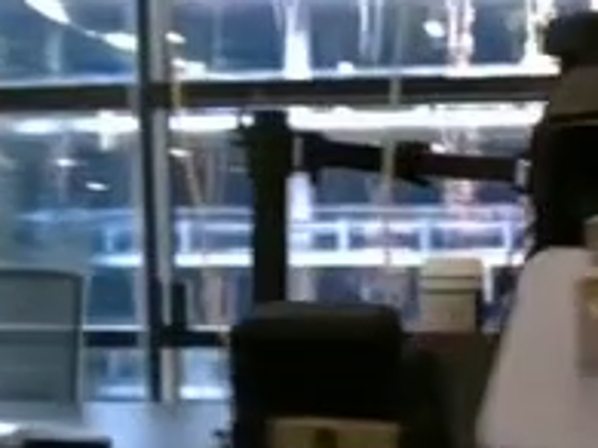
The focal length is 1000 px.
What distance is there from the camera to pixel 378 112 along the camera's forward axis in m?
3.39

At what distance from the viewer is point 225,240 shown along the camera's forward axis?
352.6cm

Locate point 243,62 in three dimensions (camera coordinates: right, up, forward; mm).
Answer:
(-168, 534, 3522)

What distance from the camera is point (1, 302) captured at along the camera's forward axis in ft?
10.55

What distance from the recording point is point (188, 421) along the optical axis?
237.2cm

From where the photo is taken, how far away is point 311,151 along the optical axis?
122.1 cm

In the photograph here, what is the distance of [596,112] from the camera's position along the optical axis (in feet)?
0.73

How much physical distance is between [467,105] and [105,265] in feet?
4.52

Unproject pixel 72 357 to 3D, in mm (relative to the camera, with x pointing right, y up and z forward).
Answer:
(-664, -406, 3084)

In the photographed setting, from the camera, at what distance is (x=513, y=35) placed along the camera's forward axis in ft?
10.83

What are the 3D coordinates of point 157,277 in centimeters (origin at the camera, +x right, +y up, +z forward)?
(-47.5, -19.5, 358.5)

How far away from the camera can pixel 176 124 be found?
3.56 m

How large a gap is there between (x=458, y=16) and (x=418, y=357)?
3253 millimetres

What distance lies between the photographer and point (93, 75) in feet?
11.95
